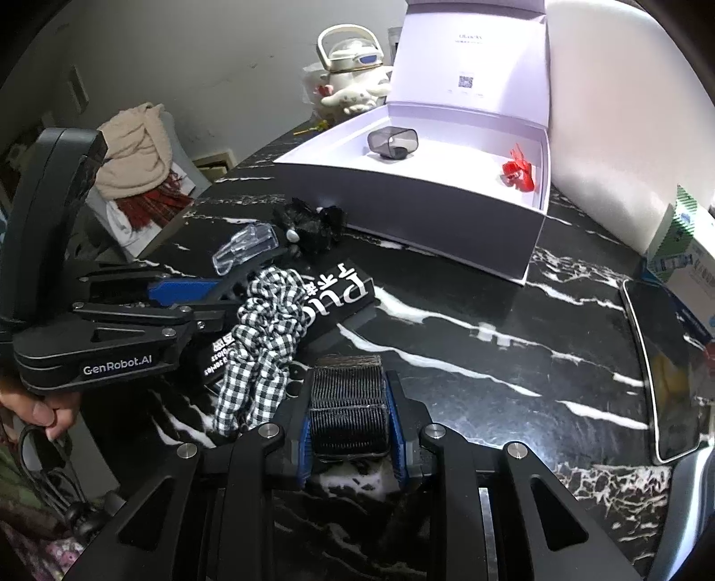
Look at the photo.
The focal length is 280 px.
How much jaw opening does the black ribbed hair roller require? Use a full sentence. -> The black ribbed hair roller is approximately 0.028 metres in width.
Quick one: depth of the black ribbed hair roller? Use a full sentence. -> Measured from the camera, the black ribbed hair roller is 0.098 metres away.
